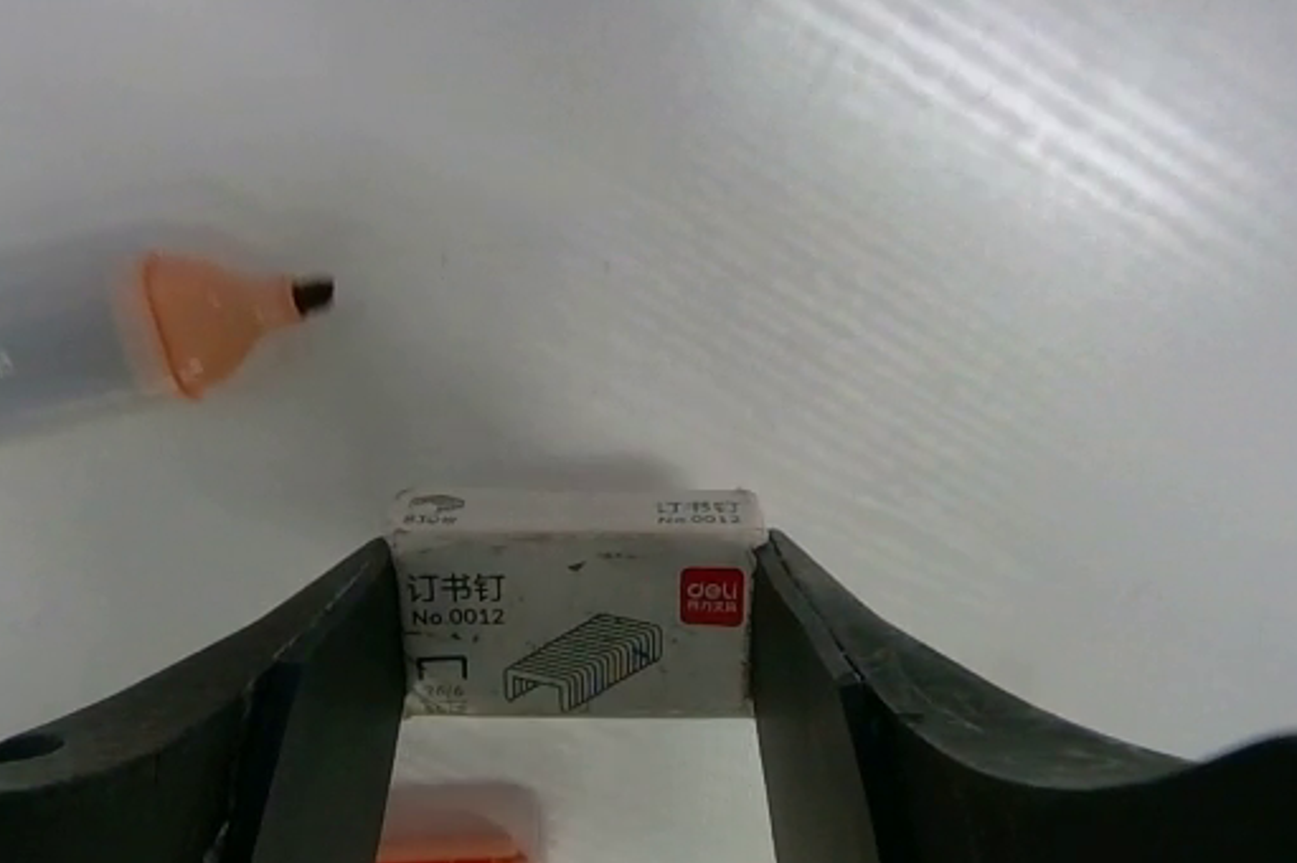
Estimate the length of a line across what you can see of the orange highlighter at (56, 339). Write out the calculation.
Physical size ≈ 2.6 cm
Edge pixels: (39, 254), (72, 413)
Size in the image = √((72 - 39)² + (413 - 254)²) = 162 px
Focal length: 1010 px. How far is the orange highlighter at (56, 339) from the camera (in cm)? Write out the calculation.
Distance from the camera = focal length · physical size / size in the image = 1010 · 2.6 / 162 = 16.2 cm
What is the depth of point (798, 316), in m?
0.162
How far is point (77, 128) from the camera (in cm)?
15.2
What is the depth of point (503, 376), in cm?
16.3
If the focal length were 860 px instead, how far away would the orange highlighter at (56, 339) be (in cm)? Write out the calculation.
Distance from the camera = focal length · physical size / size in the image = 860 · 2.6 / 162 = 13.8 cm
